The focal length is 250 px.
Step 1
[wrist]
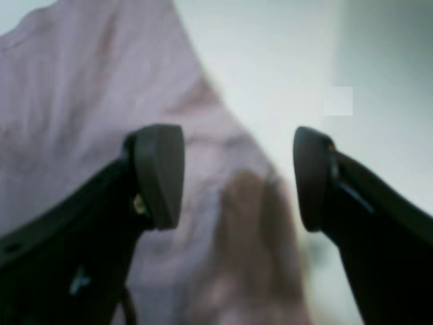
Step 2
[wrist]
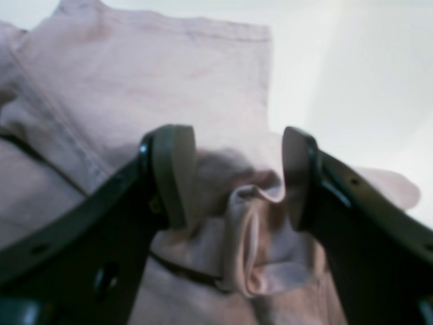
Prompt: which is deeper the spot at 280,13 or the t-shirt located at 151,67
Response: The spot at 280,13.

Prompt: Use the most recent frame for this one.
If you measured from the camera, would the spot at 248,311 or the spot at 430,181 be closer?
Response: The spot at 248,311.

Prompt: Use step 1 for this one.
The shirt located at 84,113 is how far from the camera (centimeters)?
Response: About 17.7 cm.

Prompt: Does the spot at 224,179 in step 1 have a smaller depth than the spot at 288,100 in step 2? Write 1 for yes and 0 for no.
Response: 1

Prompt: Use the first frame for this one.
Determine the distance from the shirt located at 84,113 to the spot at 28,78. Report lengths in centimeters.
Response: About 5.4 cm.

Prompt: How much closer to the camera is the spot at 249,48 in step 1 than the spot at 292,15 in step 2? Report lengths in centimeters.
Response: 4.1 cm.

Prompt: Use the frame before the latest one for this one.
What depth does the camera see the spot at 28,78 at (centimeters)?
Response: About 18.9 cm.

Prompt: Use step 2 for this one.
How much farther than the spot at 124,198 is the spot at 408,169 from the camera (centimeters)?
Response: About 10.1 cm.

